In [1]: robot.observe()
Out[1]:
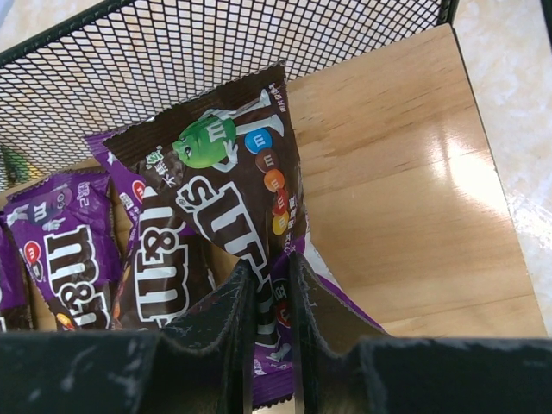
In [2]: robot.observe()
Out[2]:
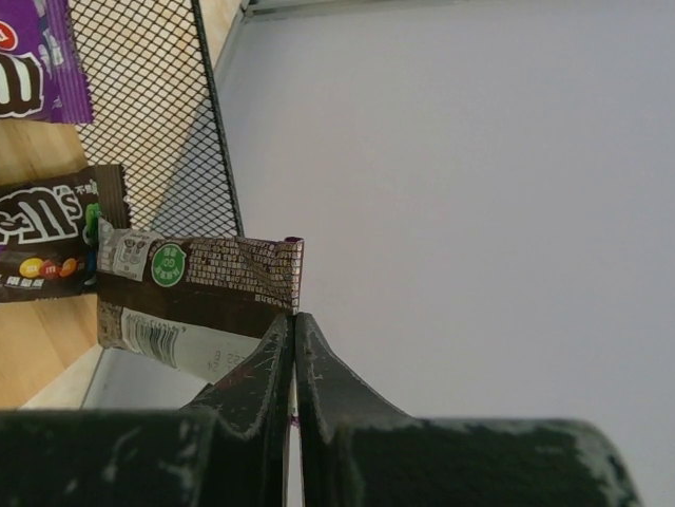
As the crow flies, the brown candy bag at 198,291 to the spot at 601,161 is 41.9 cm.
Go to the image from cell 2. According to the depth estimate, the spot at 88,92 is 19.5 cm from the camera.
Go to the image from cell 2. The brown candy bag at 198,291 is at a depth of 16.3 cm.
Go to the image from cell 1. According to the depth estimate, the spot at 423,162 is 15.3 cm from the camera.
